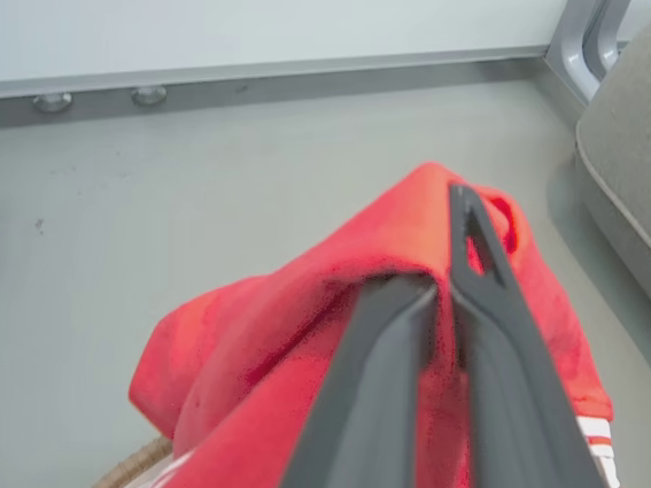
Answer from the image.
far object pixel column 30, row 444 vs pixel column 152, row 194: pixel column 152, row 194
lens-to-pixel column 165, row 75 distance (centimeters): 64.5
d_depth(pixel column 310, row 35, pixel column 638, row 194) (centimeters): 15.0
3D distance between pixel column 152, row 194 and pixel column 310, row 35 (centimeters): 25.2
